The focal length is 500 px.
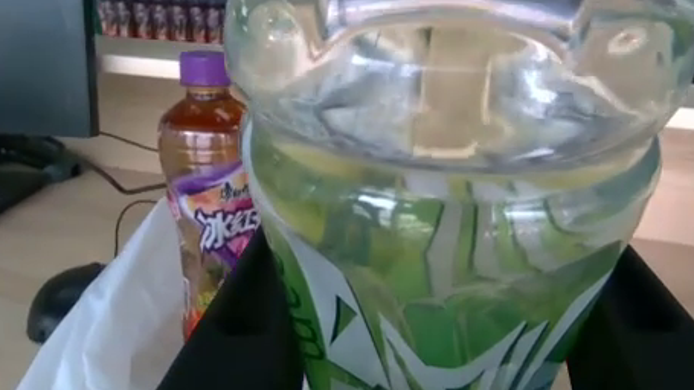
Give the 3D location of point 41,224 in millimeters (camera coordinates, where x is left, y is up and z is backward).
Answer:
(338, -34, -586)

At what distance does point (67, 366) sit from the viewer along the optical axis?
0.298 metres

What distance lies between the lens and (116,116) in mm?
680

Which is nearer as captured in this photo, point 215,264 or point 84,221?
point 215,264

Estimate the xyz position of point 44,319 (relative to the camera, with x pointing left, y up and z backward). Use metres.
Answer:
(0.234, -0.097, -0.409)

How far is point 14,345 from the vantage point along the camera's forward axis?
409mm

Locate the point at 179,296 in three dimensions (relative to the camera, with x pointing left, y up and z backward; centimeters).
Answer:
(12.3, -7.5, -38.0)

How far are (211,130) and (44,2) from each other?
334 mm

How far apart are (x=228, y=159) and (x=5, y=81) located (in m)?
0.367

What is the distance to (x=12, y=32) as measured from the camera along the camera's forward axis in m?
0.523

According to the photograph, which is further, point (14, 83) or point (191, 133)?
point (14, 83)

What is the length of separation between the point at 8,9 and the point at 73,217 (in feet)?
0.731

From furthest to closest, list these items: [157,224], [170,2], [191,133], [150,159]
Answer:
[170,2]
[150,159]
[157,224]
[191,133]

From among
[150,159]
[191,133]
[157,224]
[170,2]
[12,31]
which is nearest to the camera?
[191,133]

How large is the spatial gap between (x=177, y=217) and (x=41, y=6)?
334mm

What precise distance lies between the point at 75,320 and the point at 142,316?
4.0 cm

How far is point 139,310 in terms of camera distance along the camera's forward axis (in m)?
0.345

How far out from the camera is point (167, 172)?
314 mm

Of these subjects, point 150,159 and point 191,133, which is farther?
point 150,159

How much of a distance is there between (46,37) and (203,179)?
1.098 feet

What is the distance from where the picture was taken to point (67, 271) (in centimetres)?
44.0

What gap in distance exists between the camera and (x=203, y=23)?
1.900 metres

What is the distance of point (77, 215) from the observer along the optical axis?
0.604 meters
